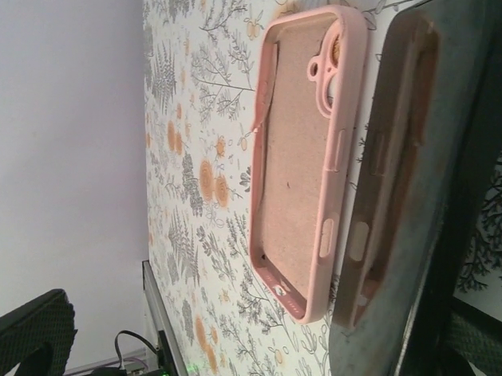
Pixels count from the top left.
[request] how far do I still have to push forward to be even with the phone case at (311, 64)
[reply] 0.105 m
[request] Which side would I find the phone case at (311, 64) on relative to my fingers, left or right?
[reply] right
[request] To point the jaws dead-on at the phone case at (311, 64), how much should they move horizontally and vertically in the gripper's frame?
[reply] right 0.030 m / up 0.054 m
